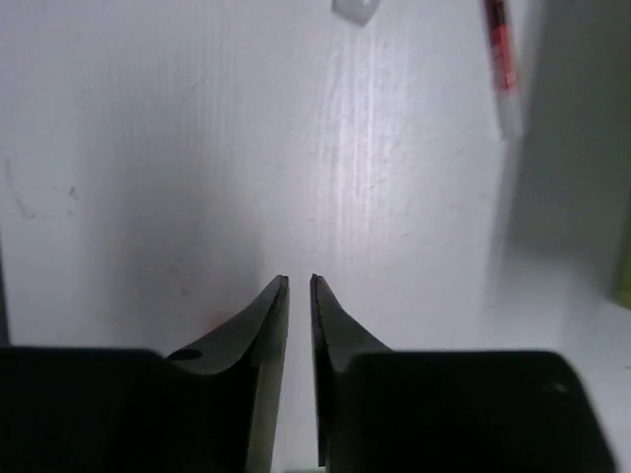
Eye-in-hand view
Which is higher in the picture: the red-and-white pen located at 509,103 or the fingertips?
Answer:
the red-and-white pen located at 509,103
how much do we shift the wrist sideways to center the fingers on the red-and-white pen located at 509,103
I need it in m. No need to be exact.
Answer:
right 0.13
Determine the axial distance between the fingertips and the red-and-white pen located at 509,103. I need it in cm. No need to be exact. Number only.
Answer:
14
